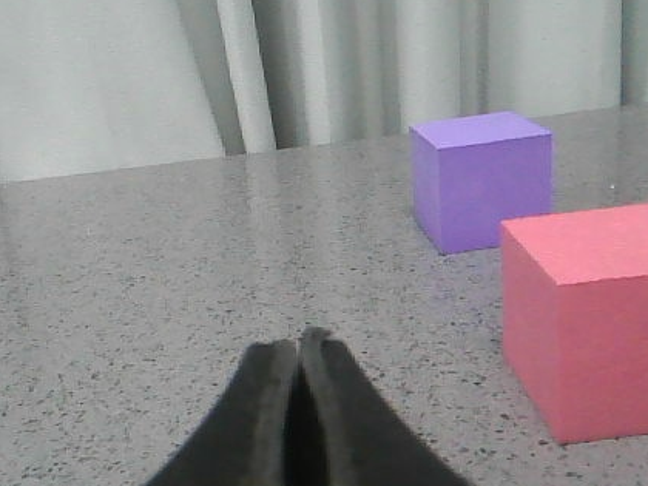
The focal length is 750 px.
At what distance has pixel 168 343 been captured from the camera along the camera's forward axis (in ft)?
1.136

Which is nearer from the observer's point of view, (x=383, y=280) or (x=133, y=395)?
(x=133, y=395)

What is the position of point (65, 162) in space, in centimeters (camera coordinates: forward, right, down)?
(64.5, -22.3, -6.9)

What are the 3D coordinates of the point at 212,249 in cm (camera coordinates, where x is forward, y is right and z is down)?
(45.0, -6.7, 0.4)

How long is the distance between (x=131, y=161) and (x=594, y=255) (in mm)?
477

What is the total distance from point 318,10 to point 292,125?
0.352 feet

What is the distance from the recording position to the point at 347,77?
26.27 inches

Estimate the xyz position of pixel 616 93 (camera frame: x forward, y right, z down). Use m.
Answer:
(0.676, 0.257, -0.132)

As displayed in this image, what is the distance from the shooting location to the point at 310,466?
0.319 feet

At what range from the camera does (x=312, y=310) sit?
14.26 inches

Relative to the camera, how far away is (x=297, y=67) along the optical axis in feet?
2.171

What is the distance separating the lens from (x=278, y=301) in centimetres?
37.5

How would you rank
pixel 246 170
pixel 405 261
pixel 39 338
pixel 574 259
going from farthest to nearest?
1. pixel 246 170
2. pixel 405 261
3. pixel 39 338
4. pixel 574 259

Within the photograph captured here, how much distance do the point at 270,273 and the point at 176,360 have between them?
0.092 meters

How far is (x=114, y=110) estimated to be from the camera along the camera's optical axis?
633mm

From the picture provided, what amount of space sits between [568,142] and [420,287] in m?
0.273

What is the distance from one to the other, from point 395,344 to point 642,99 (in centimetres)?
47.5

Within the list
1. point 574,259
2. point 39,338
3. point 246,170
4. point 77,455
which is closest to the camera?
point 574,259

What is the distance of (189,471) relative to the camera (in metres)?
0.079

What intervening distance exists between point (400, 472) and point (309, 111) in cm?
60.8

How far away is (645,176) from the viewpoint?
0.497 metres

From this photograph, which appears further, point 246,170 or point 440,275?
point 246,170
